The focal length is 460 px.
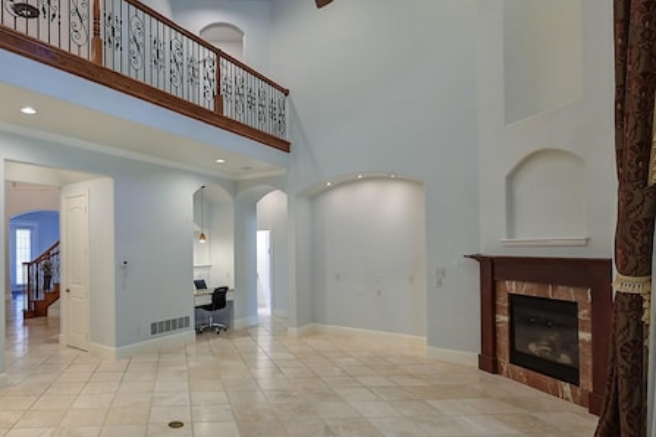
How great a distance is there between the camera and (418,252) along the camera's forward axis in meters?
7.60

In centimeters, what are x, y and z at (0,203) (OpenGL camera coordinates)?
(-365, 17, -479)

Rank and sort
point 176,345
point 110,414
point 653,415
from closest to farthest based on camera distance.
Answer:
point 653,415 → point 110,414 → point 176,345

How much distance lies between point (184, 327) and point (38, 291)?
4872 millimetres

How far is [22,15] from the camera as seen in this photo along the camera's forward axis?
4.66 meters

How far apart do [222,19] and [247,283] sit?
514 cm

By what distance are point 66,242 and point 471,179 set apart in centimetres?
606

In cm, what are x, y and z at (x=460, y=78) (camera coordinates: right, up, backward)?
(178, 192, -645)

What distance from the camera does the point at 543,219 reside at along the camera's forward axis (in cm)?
561

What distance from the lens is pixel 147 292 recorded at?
22.1 ft

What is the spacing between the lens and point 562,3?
5535 mm

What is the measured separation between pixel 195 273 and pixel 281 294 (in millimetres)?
1991

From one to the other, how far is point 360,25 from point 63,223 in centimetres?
572

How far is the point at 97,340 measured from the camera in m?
6.44

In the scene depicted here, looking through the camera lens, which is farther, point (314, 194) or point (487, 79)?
point (314, 194)

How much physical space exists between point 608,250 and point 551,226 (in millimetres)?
784

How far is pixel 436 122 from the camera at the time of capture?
21.9ft

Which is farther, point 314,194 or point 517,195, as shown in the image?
point 314,194

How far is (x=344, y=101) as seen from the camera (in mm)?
7562

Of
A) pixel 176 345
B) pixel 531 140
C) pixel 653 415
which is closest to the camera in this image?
pixel 653 415

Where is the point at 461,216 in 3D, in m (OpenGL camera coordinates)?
(1.77, 0.05, -6.49)

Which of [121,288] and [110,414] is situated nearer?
[110,414]

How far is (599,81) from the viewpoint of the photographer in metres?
4.69
